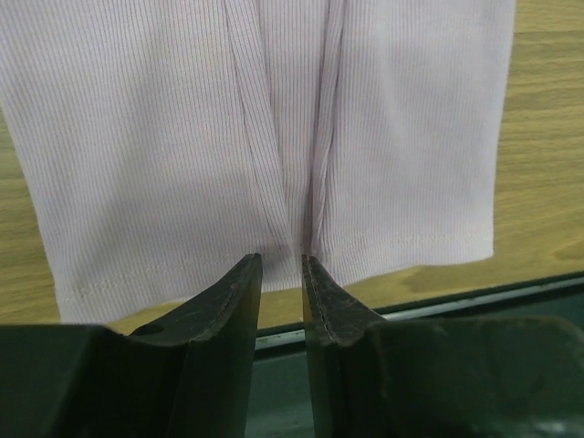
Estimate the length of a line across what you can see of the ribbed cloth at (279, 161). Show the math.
Physical size: about 20.6 cm
Opposite edges: (20, 161), (495, 161)
Apparent size = 495 - 20 = 475 px
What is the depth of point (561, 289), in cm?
24.2
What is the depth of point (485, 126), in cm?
16.9
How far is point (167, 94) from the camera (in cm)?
13.3
